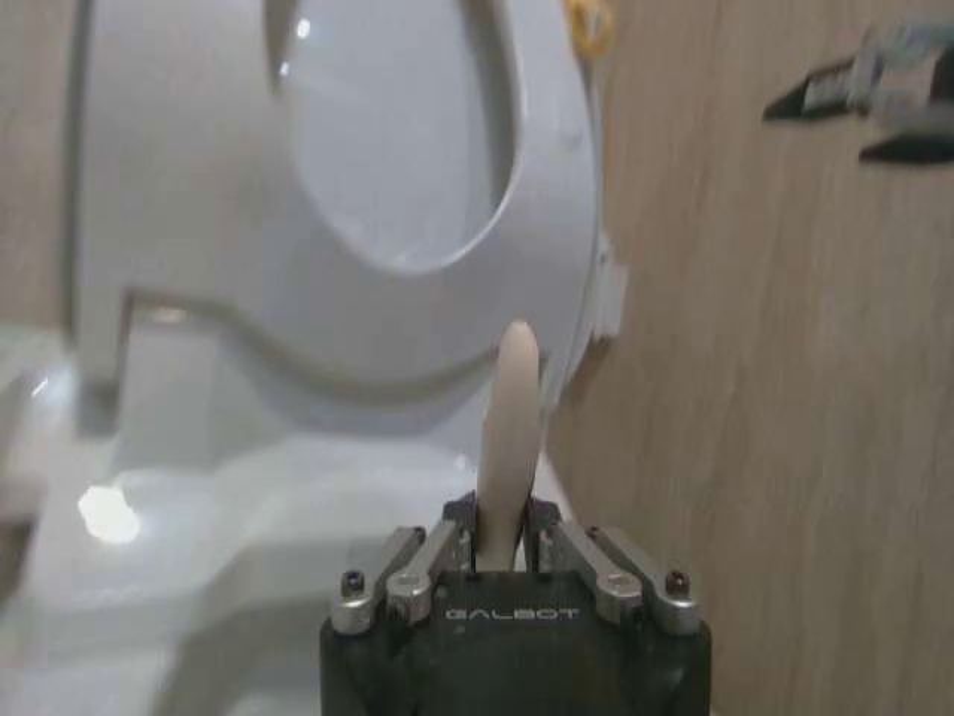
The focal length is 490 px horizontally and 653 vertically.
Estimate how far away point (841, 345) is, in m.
0.518
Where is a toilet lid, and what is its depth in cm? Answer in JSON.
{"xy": [368, 185], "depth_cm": 42.2}
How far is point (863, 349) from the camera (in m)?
0.499
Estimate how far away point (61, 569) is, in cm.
25.9
